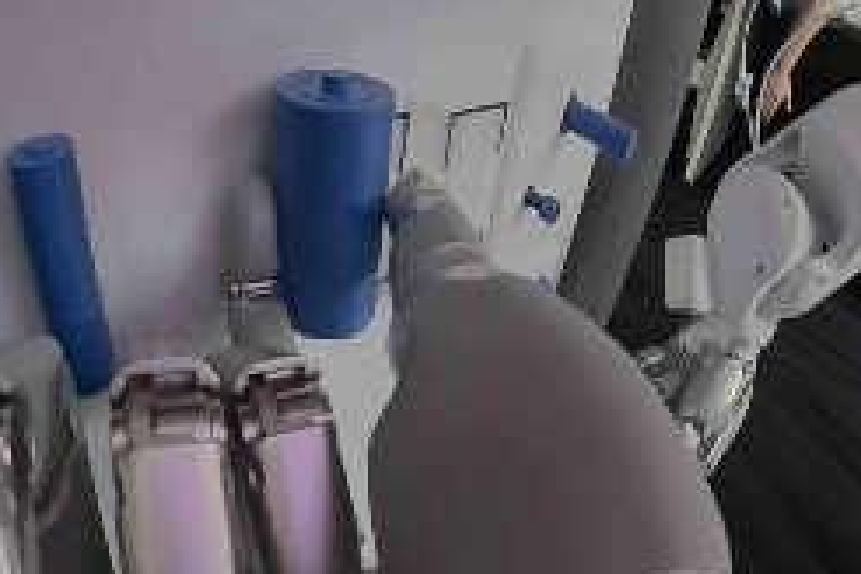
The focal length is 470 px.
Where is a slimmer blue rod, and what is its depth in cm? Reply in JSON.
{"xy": [61, 257], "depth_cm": 8.5}
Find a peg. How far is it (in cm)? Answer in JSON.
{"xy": [330, 201], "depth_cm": 12.0}
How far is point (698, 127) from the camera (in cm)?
132.2
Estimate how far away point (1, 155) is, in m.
0.081
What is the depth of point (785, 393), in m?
1.242
